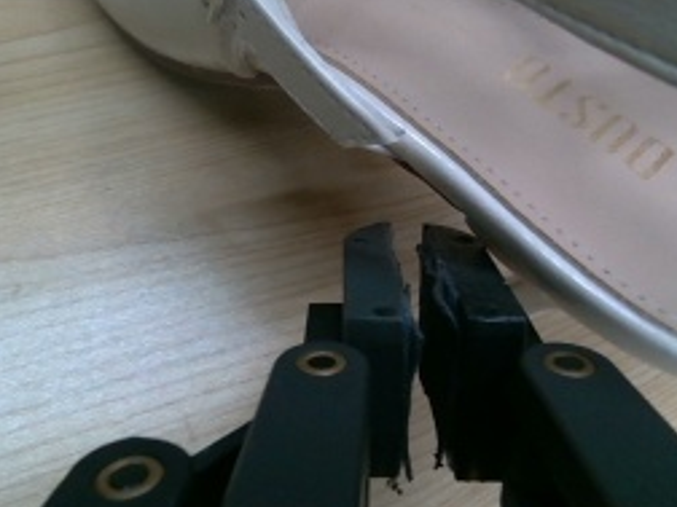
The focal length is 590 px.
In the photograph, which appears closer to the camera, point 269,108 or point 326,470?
point 326,470

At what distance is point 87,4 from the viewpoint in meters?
0.139

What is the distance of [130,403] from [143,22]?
75 mm

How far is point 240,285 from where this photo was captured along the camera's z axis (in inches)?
4.95

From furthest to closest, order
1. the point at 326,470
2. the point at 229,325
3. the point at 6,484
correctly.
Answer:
1. the point at 229,325
2. the point at 6,484
3. the point at 326,470

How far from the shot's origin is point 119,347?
114mm

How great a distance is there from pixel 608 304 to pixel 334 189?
0.071 metres

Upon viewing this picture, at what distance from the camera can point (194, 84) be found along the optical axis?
0.459 feet

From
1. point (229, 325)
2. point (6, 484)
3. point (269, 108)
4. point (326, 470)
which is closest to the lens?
point (326, 470)

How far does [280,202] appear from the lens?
5.34 inches

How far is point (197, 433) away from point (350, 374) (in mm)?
55

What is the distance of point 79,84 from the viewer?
131mm

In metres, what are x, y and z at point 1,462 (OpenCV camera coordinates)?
(-0.059, 0.037, 0.101)

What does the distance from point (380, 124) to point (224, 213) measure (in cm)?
5.7

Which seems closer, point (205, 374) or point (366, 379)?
point (366, 379)

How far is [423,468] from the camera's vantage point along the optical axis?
0.123 m

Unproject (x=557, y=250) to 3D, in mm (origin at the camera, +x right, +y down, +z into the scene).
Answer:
(35, 0, 91)

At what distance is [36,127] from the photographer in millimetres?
125

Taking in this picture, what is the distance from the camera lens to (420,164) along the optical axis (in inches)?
3.50

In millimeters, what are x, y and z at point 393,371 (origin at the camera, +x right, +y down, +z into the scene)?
(7, 16, 77)

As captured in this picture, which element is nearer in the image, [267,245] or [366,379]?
[366,379]

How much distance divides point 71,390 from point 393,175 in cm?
8.7

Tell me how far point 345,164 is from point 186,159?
0.124 feet
